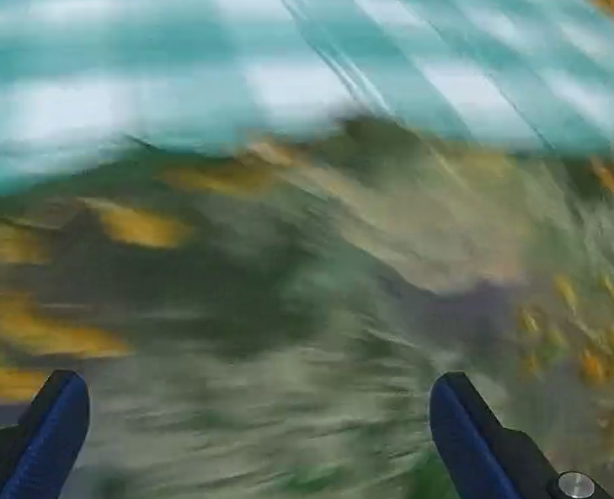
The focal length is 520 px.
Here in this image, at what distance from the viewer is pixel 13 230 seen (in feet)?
0.714

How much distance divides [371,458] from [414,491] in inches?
0.87

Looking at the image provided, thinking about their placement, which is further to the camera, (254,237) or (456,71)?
(456,71)

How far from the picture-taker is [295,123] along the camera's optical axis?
0.371 metres

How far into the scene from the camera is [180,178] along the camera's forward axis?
10.44 inches

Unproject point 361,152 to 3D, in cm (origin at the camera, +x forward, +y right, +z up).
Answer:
(30.9, 3.3, 5.8)

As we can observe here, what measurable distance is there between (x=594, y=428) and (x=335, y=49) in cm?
37.9

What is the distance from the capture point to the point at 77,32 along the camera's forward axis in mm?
401

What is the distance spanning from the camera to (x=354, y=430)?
0.196 m

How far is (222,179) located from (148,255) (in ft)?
0.211

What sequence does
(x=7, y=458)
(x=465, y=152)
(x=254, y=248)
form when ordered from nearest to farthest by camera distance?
(x=7, y=458), (x=254, y=248), (x=465, y=152)

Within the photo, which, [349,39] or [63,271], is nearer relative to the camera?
[63,271]

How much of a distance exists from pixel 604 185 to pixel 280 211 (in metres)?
0.233

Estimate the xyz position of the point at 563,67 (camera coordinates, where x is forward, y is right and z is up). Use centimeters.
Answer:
(56.3, 32.4, 22.1)

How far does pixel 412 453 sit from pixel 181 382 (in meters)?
0.096

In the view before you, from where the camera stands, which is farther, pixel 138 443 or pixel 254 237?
pixel 254 237

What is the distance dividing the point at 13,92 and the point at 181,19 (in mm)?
178

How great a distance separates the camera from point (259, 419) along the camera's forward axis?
193 mm

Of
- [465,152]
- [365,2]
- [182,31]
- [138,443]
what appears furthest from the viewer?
[365,2]

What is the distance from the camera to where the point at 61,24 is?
408 millimetres

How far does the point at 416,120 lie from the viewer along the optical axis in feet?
1.317

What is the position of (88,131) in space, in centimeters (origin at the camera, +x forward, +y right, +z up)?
(32.6, -14.7, 8.1)

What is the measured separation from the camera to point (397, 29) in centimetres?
51.6
